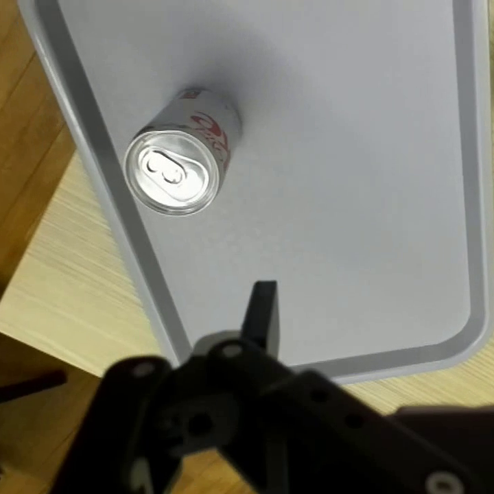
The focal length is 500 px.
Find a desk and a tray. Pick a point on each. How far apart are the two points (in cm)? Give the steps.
Desk: pixel (67, 253), depth ≈ 43.2 cm
Tray: pixel (349, 206), depth ≈ 41.4 cm
Offset across the image ≈ 24.5 cm
Depth offset = 43.2 - 41.4 = 1.8 cm
Total distance = sqrt(offset across the image^2 + depth offset^2) = sqrt(24.5^2 + 1.8^2) = 24.6 cm
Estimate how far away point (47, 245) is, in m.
0.43
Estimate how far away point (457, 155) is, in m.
0.39
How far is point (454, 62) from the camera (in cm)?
36.2
